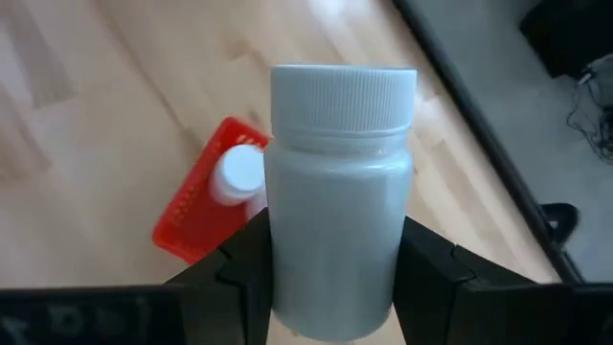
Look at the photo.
1. Of the basket near (196, 216) and the held bottle near (341, 200), which is a longer way from the camera?
a. the held bottle b. the basket
b. the basket
2. Of point (161, 67) and point (96, 220), which is a longer way from the camera?
a. point (96, 220) b. point (161, 67)
b. point (161, 67)
3. Of point (503, 42) and point (408, 308), which is a longer way from the camera?
a. point (503, 42) b. point (408, 308)
a. point (503, 42)
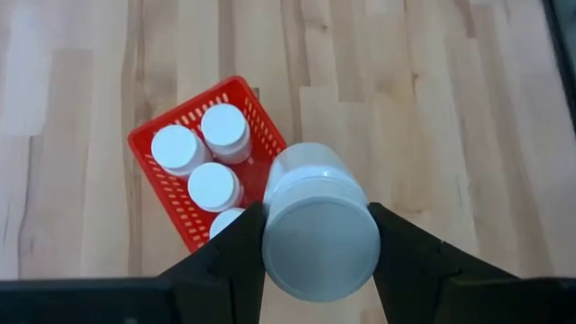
4. Of the basket near (145, 149) and point (322, 8), which is a longer way from the camera?
a. the basket near (145, 149) b. point (322, 8)
b. point (322, 8)
5. Of point (68, 178) and the pill bottle near (320, 229), which is a longer way from the camera?
a. point (68, 178) b. the pill bottle near (320, 229)
a. point (68, 178)
6. Of point (47, 137) and point (431, 19), which is a longer way from the camera?
a. point (47, 137) b. point (431, 19)
b. point (431, 19)
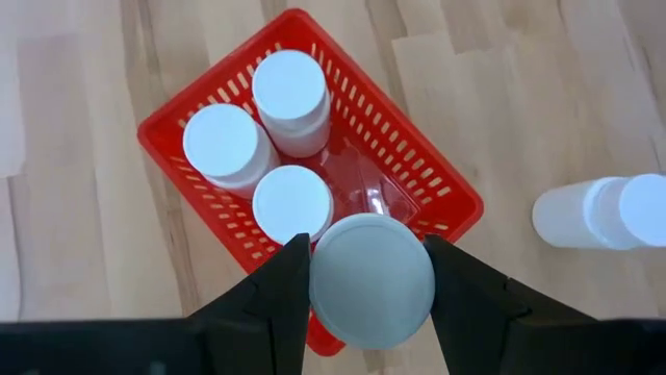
7. Of the pill bottle near (372, 280) and point (571, 223), which is a longer way from the camera?
a. the pill bottle near (372, 280) b. point (571, 223)
b. point (571, 223)
8. Of point (199, 238) and the red basket near (447, 203), which is a longer way from the camera?
a. the red basket near (447, 203) b. point (199, 238)
b. point (199, 238)
9. Of point (96, 199) and point (258, 74), which is a longer way from the camera?
a. point (96, 199) b. point (258, 74)
a. point (96, 199)
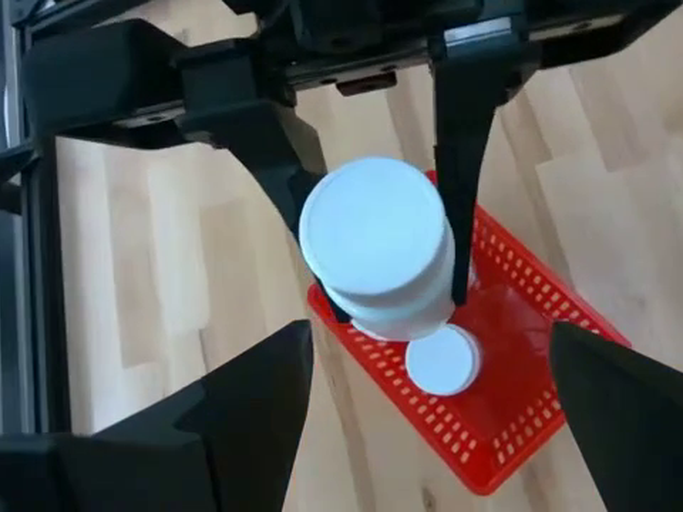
10. Of point (616, 279) and the bottle near (376, 245), which is a longer way from the camera?
a. point (616, 279) b. the bottle near (376, 245)
a. point (616, 279)
11. Of the basket near (530, 384) and point (569, 361), which is a longer way from the camera?
a. point (569, 361) b. the basket near (530, 384)
b. the basket near (530, 384)
12. Of point (488, 431) and point (221, 361), which is a longer way from the camera?
a. point (488, 431) b. point (221, 361)
b. point (221, 361)
